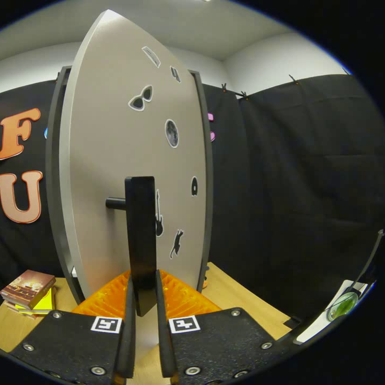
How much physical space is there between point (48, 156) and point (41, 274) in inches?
24.27

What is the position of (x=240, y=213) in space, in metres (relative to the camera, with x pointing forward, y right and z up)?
(1.119, 0.316, -0.148)

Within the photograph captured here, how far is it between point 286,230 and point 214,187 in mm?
559

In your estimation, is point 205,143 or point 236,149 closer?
point 205,143

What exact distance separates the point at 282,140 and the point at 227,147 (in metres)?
0.370

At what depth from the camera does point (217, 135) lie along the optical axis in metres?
1.029

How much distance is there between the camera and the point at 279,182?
1009 millimetres

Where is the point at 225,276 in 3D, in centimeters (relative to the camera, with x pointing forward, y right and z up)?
(82.9, 20.0, -50.2)

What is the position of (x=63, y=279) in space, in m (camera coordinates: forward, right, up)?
(0.613, -0.633, -0.526)

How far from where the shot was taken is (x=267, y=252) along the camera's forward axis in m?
1.054

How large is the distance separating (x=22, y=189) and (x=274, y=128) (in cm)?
147.3

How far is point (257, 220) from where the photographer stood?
1126mm

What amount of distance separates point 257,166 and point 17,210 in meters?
1.426

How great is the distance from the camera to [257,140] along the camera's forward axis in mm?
1089

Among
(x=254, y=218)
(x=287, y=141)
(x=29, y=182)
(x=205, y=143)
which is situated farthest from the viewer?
(x=254, y=218)

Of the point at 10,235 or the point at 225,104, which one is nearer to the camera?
the point at 10,235

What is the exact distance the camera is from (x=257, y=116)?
1057mm

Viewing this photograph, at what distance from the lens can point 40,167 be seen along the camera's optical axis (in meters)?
0.575

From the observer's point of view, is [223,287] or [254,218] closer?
[223,287]

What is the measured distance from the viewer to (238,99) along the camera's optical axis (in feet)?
3.710

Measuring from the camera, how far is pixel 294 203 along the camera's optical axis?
0.937m

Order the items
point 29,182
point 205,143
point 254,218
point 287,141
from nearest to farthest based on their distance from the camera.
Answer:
point 205,143
point 29,182
point 287,141
point 254,218

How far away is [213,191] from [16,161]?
110.1 cm
